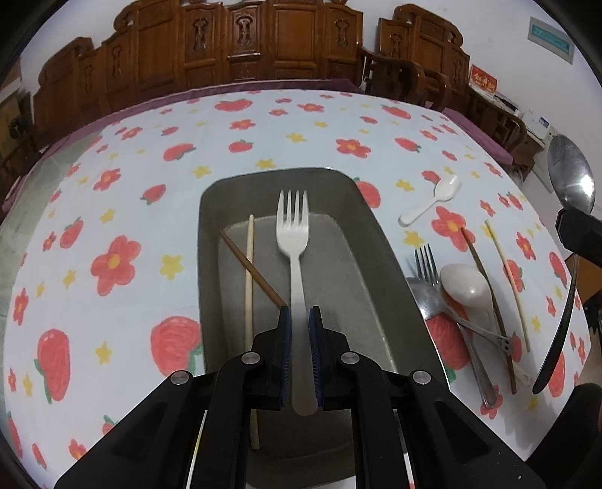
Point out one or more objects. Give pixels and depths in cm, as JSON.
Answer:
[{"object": "tray", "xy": [380, 260], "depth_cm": 15.8}, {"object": "white fork", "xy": [294, 233], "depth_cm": 17.4}]

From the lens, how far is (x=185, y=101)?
425 millimetres

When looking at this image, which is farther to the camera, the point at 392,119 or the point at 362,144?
the point at 392,119

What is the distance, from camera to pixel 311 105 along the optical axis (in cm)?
40.5

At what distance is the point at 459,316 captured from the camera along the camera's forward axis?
0.168 metres

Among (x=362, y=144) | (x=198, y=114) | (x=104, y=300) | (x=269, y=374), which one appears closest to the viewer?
(x=269, y=374)

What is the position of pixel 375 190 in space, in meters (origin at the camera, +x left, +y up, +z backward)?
(-0.090, 0.079, -0.260)

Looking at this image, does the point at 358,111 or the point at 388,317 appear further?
the point at 358,111

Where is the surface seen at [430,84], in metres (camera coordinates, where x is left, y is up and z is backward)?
(-0.562, 0.744, -0.675)

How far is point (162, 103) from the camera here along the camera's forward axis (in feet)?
2.354

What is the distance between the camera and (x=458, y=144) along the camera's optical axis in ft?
1.334

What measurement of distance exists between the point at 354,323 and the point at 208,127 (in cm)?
37.4

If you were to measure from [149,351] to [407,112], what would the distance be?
0.675 meters

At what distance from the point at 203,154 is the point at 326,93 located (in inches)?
15.00

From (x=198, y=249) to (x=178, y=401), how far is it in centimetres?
9.5

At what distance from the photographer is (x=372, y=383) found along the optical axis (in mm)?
64

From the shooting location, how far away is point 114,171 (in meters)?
0.263

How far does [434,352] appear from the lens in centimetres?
10.7
